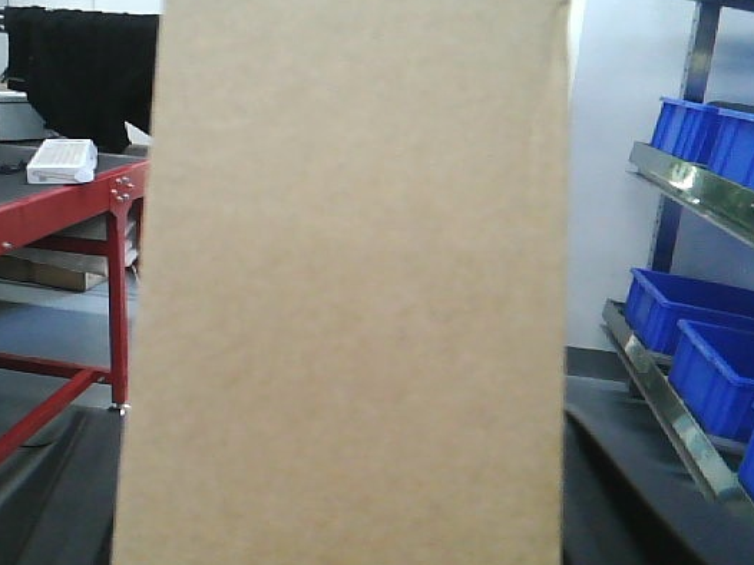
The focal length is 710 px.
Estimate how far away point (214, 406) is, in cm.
7.7
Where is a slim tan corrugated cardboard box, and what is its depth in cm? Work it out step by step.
Location: (344, 228)
Endpoints: (140, 281), (566, 290)
Apparent span = √((566 − 140)² + (290 − 281)²) = 426 px
Physical span ≈ 4.7 cm
Distance from the camera = focal length × physical span / apparent span = 710 × 4.7 / 426 = 7.8 cm
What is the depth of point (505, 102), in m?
0.078
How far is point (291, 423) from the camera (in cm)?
7.8
